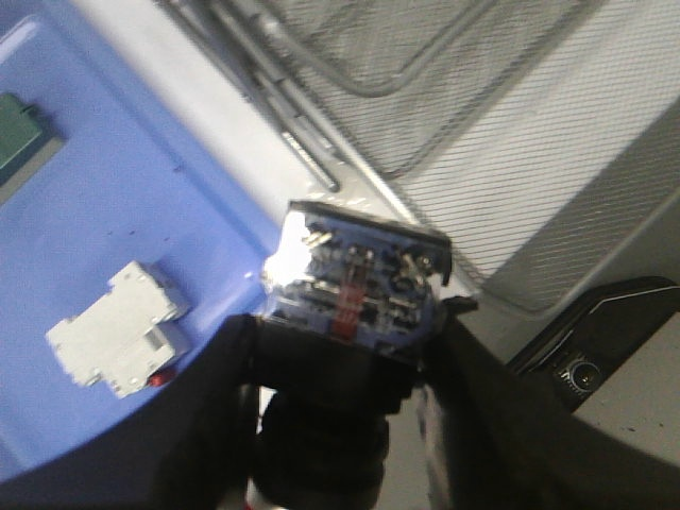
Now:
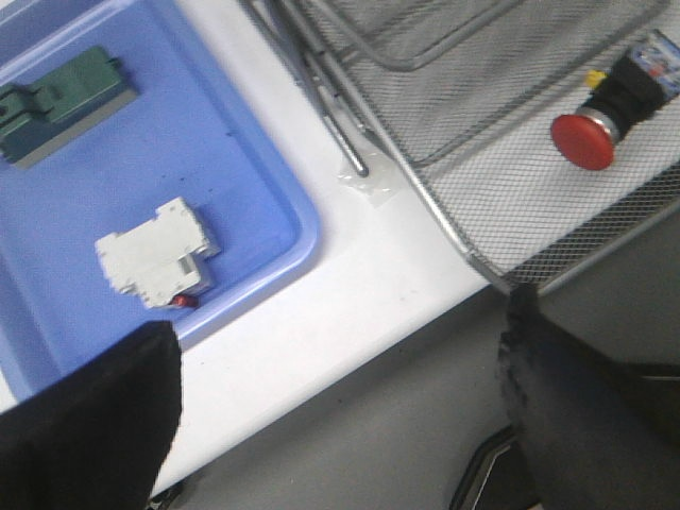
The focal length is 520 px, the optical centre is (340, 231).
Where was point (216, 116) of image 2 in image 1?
[157, 151]
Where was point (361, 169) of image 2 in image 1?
[332, 185]
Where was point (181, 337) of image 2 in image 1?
hidden
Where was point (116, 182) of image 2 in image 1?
[57, 248]
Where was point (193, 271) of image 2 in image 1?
[165, 344]
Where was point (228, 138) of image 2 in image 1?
[177, 174]
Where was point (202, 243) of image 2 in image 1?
[168, 310]
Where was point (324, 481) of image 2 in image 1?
hidden
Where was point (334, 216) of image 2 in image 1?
hidden
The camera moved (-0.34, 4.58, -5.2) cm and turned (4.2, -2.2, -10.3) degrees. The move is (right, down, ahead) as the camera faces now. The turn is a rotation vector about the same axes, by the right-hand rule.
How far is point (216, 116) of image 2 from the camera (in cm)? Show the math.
In image 1: (157, 151)
Lens distortion: small
Without the rotation = (157, 151) rotated by (-4.2, 2.2, 10.3) degrees = (194, 161)
Parallax in y = 161 − 116 = 45 px
Pixels from centre = 161 − 231 = -70 px
Depth = (focal length × move down − pixels from centre × move ahead) / parallax = (520 × 4.58 − (-70) × (-5.2)) / 45 = (2381.6 − 364) / 45 = 2017.6 / 45 = 44.8 cm
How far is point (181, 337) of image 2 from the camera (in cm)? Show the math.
In image 1: hidden, so can't triangulate
Depth ≈ 37.9 cm
